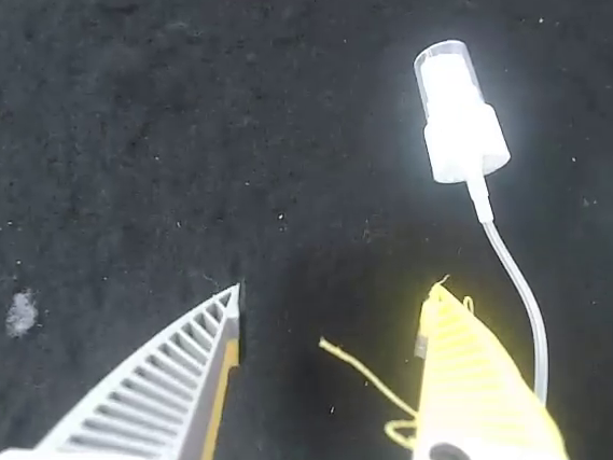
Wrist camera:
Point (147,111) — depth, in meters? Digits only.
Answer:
0.164
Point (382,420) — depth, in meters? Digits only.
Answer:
0.146
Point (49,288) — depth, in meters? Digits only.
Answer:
0.150
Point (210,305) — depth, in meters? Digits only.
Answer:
0.117
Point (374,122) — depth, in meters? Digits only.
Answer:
0.167
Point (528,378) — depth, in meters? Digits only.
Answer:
0.150
